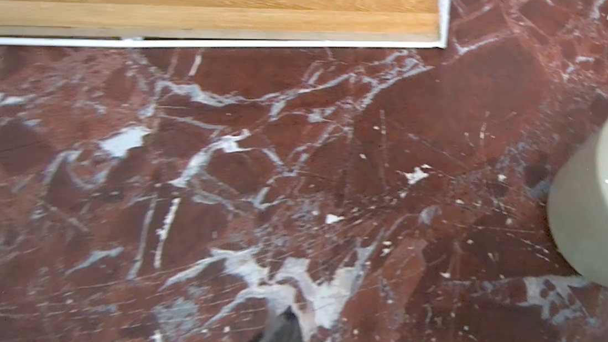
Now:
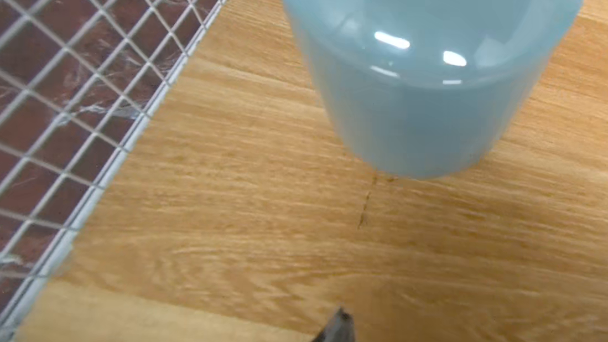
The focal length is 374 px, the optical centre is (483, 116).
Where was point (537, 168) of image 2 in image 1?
out of view
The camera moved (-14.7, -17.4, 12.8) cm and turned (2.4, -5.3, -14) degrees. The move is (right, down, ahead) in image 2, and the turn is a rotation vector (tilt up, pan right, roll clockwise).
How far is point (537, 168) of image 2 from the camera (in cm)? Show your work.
Match in image 1: out of view, so can't triangulate
Depth by eye: about 15.4 cm
